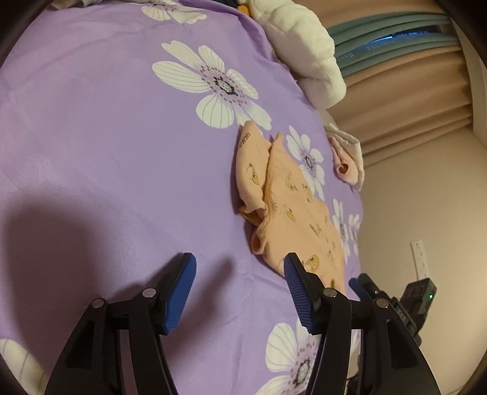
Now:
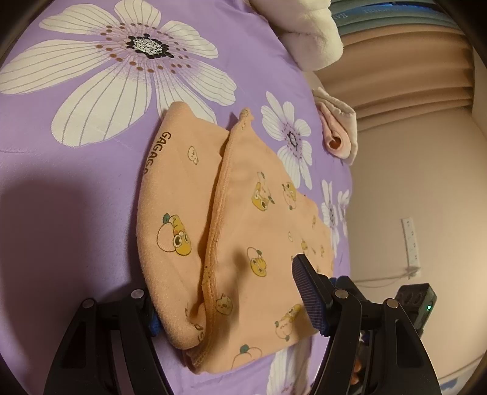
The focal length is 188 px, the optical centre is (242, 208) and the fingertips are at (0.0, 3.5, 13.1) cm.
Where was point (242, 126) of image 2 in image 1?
[278, 142]
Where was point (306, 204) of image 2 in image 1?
[319, 205]
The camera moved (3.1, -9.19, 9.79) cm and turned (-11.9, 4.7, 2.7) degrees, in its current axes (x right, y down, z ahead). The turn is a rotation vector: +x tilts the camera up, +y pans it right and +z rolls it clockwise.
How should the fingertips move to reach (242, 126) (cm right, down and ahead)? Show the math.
Match in image 1: (278, 142)
Lens distortion: small
With the camera's turn undone = (278, 142) rotated by (11.9, -4.7, -2.7) degrees = (261, 94)
Disparity in y = 94 - 126 = -32 px
Pixels from centre = 94 - 208 = -114 px
Depth = (focal length * move down - pixels from centre * move ahead) / disparity = (188 * (-9.19) - (-114) * 9.79) / (-32) = (-1727.72 - (-1116.06)) / (-32) = -611.66 / (-32) = 19.1 cm
Right of the camera ≈ 0.0 cm
Down from the camera ≈ -8.9 cm
Offset = (right, down, depth) - fingertips = (0.0, -8.9, 19.1) - (0.0, 3.5, 13.1) = (0.0, -12.4, 6.0) cm
Between the fingers? no
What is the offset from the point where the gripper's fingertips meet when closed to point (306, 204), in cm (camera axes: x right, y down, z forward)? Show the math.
Match in image 1: (319, 205)
Lens distortion: small
With the camera's turn undone = (319, 205) rotated by (11.9, -4.7, -2.7) degrees = (302, 163)
Disparity in y = 163 - 204 = -41 px
Pixels from centre = 163 - 208 = -45 px
Depth = (focal length * move down - pixels from centre * move ahead) / disparity = (188 * (-9.19) - (-45) * 9.79) / (-41) = (-1727.72 - (-440.55)) / (-41) = -1287.17 / (-41) = 31.4 cm
Right of the camera ≈ 11.1 cm
Down from the camera ≈ -0.7 cm
Offset = (right, down, depth) - fingertips = (11.1, -0.7, 31.4) - (0.0, 3.5, 13.1) = (11.1, -4.2, 18.3) cm
Between the fingers? no
